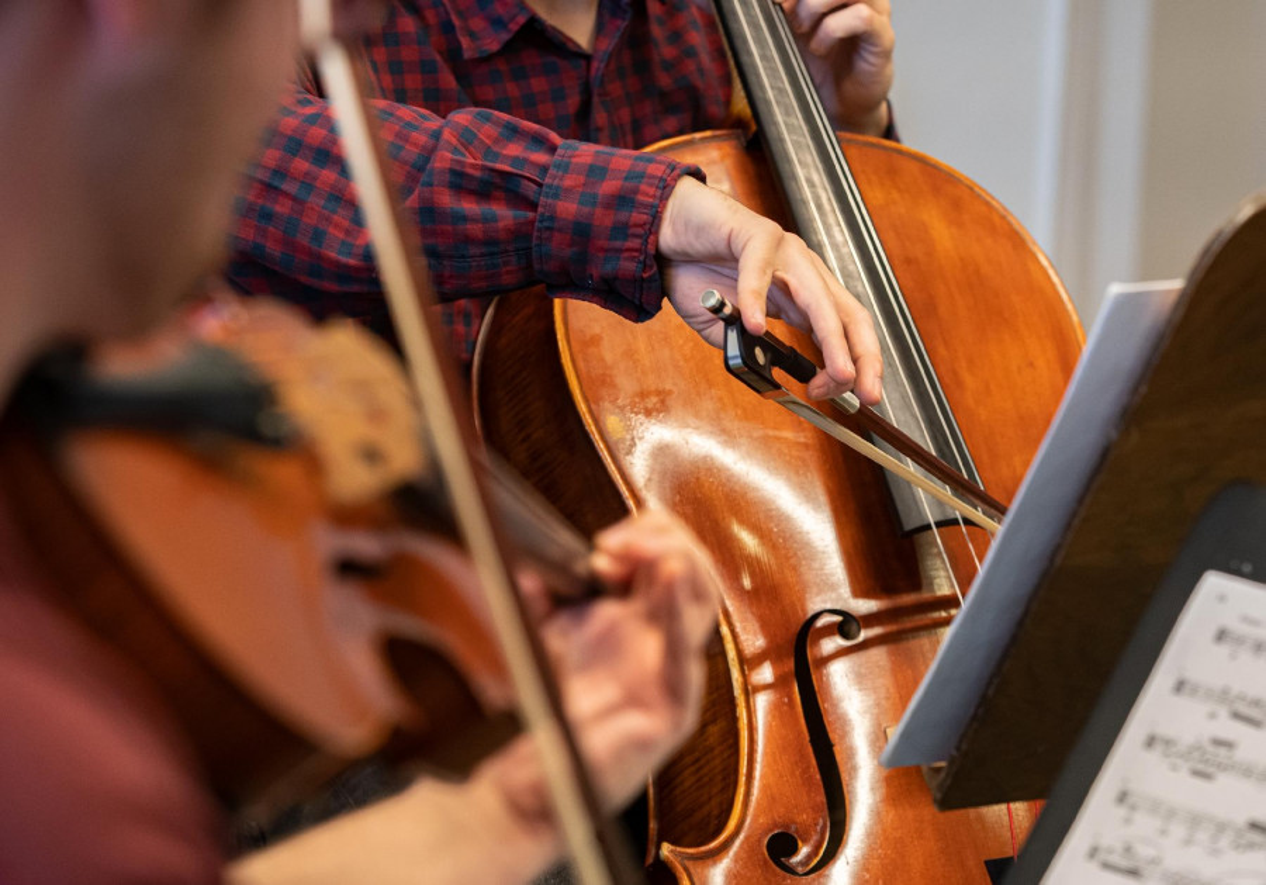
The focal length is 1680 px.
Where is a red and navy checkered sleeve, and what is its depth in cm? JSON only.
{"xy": [457, 211], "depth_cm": 98.9}
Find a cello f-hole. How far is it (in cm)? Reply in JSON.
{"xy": [822, 754], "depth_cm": 90.8}
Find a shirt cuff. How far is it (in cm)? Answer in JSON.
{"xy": [605, 225], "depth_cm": 100.0}
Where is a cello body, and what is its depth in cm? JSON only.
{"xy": [796, 526], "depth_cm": 100.7}
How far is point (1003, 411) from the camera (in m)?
1.16
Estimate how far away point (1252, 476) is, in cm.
72.2
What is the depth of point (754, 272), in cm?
93.6
